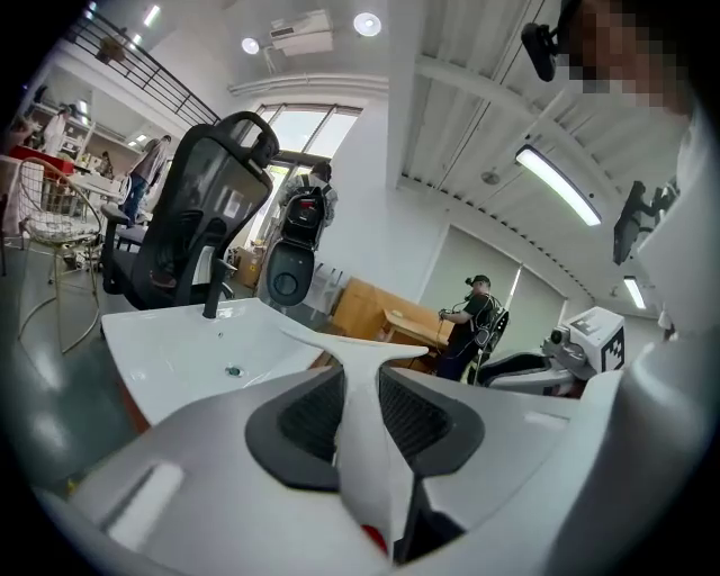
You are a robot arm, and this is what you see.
Prompt: What depth does the camera see the point at (456, 181) at?
Response: The point at (456, 181) lies at roughly 2.13 m from the camera.

Prompt: depth check: the point at (461, 225) beyond the point at (306, 225)?
Response: Yes.

Prompt: Is the point at (455, 171) nearer to the point the photo was taken from than the person at (478, 321)?
Response: No.

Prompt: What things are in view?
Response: Office chair, wire chair, white basin, people, backpack, ceiling lights

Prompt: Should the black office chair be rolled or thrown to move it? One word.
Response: Rolled

Prompt: Estimate the distance between the camera and the point at (333, 273).
Response: The distance between the lens and the point at (333, 273) is 2.61 m.

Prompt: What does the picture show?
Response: A fisheye view of a bright, high-ceilinged indoor workspace with a black office chair, a white basin, robotic equipment and several people.

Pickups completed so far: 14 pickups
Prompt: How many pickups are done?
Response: 14 pickups have been completed so far.

